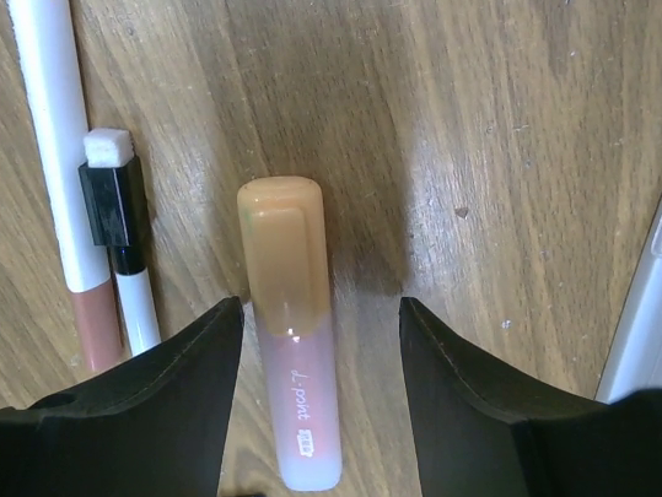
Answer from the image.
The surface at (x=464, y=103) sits 5.2 inches from the camera.
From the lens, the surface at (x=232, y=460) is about 7.4 inches away.
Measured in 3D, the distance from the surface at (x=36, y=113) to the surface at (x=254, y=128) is 2.2 inches.
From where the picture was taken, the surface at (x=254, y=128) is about 5.3 inches away.
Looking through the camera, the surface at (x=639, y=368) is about 6.2 inches away.
